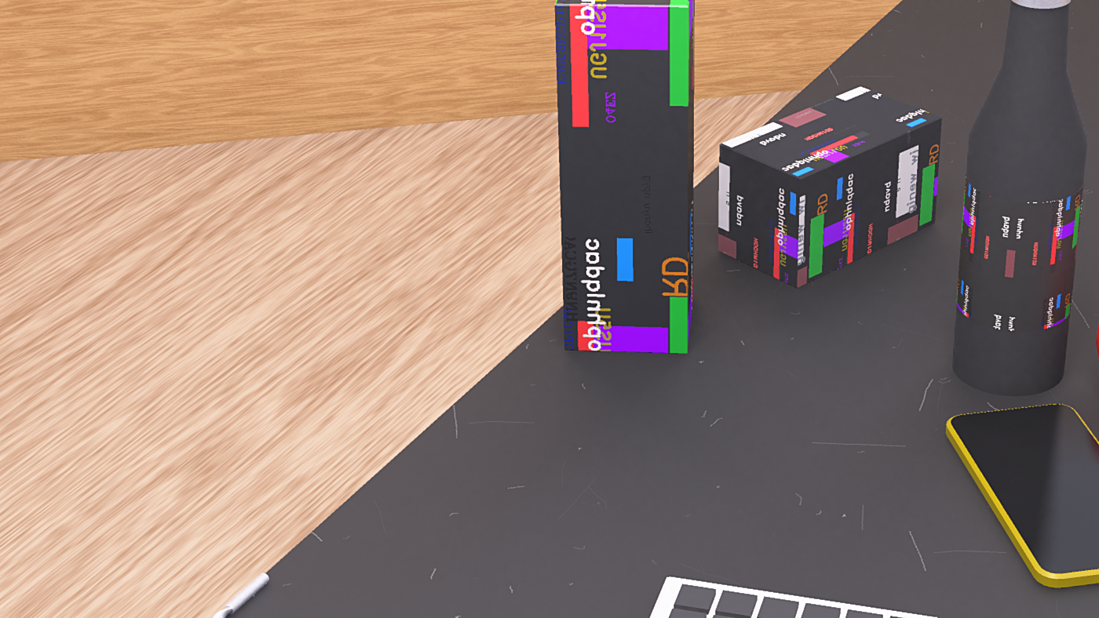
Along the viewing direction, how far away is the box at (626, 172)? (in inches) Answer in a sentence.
I'd estimate 45.0 inches.
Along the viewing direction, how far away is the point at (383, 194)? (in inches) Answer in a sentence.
I'd estimate 132.8 inches.
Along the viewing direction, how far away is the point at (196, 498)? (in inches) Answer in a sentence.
I'd estimate 103.9 inches.
